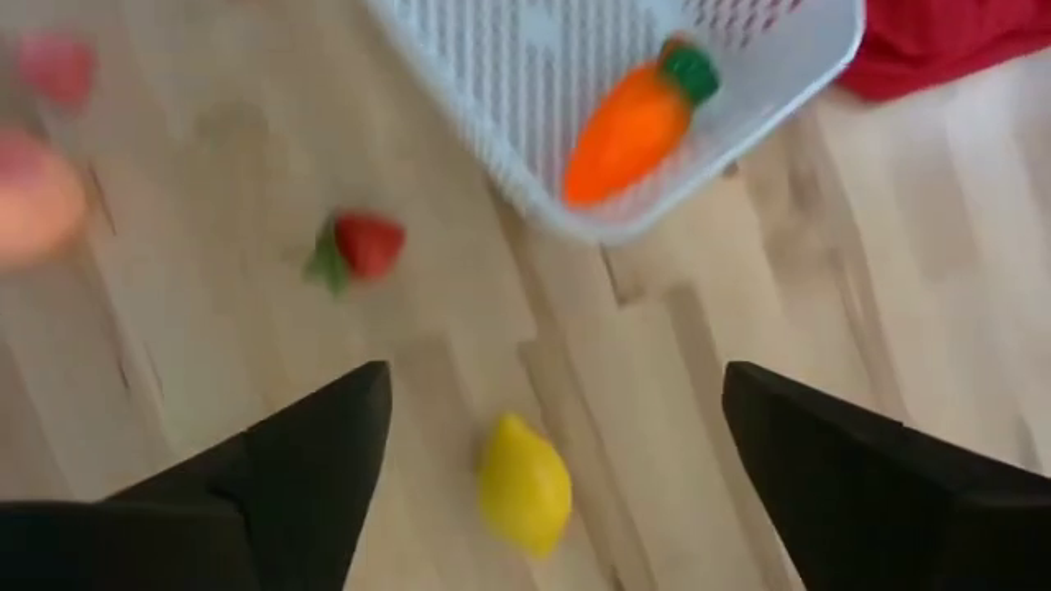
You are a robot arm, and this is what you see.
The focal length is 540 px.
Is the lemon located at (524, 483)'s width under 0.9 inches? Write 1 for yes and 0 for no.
0
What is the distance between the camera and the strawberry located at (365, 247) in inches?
9.5 inches
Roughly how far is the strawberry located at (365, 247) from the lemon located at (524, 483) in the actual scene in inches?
5.0 inches
